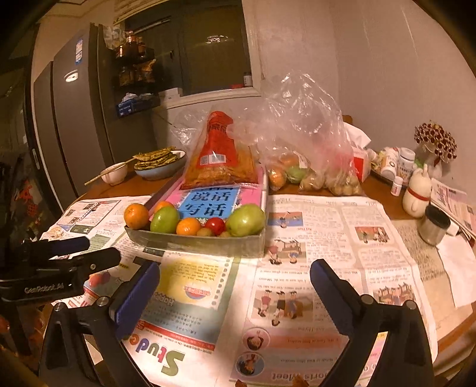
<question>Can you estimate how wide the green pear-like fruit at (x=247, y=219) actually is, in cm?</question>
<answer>Approximately 5.0 cm.</answer>
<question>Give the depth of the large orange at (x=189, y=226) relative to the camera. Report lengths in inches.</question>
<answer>Approximately 10.1 in.</answer>
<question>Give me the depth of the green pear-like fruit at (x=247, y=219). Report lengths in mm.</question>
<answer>Approximately 216 mm.</answer>
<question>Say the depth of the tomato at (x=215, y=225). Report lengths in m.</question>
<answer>Approximately 0.261 m.</answer>
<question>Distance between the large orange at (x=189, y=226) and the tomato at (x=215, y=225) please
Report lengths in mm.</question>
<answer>Approximately 38 mm.</answer>
